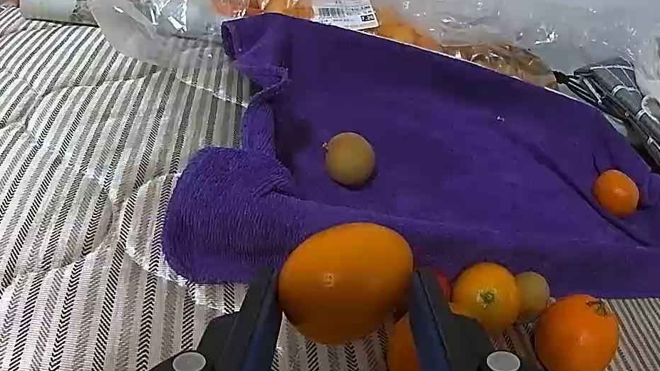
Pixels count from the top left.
### The purple towel at x=487, y=164 is fixed in place; which horizontal direction should the large orange fruit at x=337, y=285 be shifted to reach it?
[1] left
[2] right
2

### With the large orange fruit at x=337, y=285 as the reference, is the purple towel at x=487, y=164 down or up on screen?
[1] down
[2] up
2

### In terms of width, is the large orange fruit at x=337, y=285 larger than 2 inches?
[1] No
[2] Yes
1

### Is the purple towel at x=487, y=164 supposed to come closer to the camera or go farther from the camera to get to the large orange fruit at x=337, y=285?
[1] farther
[2] closer
2

